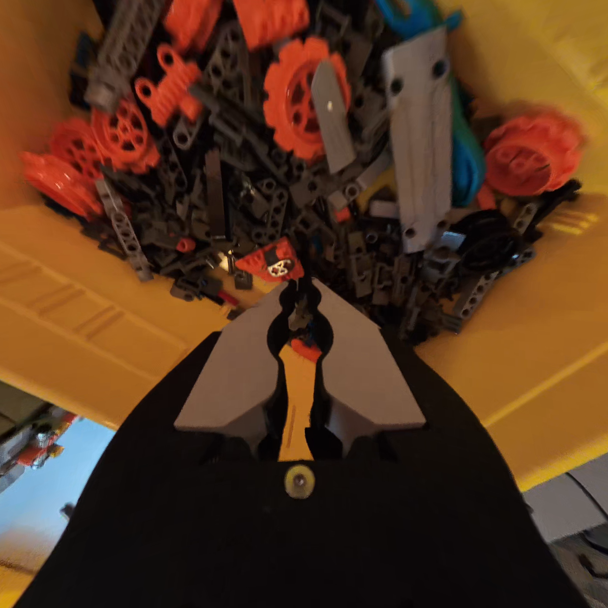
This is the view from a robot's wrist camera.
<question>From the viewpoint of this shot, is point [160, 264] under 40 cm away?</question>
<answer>yes</answer>
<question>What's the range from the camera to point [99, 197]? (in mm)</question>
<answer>approximately 147 mm</answer>
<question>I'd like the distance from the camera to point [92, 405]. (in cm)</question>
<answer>approximately 10.8 cm</answer>
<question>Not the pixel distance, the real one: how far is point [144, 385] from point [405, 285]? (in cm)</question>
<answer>approximately 15.3 cm</answer>
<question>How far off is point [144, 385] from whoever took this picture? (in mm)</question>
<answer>approximately 124 mm</answer>
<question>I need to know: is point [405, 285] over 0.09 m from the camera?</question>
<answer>yes</answer>
